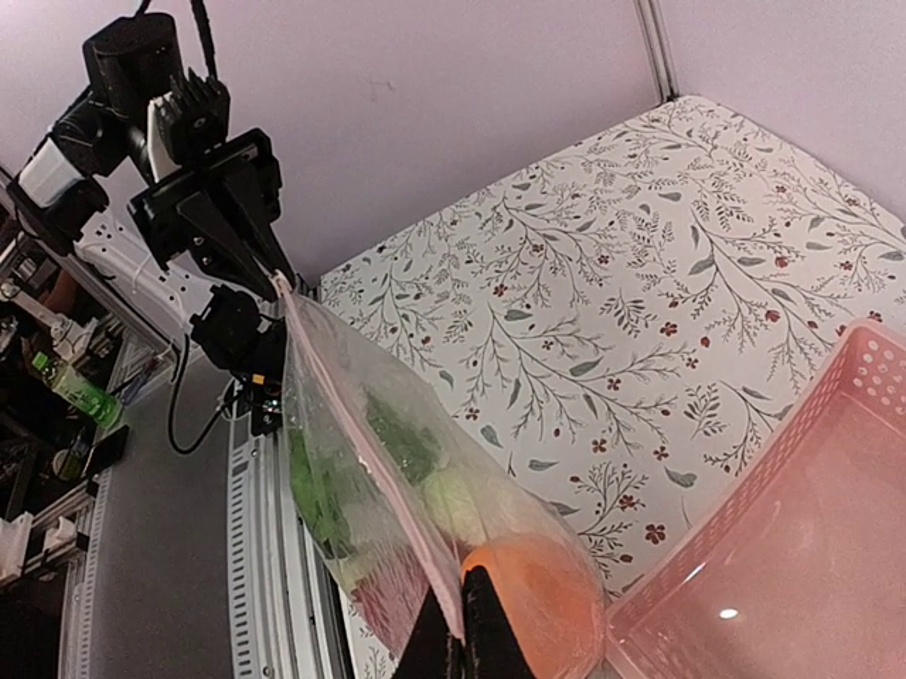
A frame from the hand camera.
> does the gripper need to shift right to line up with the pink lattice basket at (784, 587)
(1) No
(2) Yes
(2)
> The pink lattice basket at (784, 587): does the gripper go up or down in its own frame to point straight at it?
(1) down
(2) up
(1)
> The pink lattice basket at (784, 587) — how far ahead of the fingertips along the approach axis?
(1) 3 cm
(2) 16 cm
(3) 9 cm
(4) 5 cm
(3)
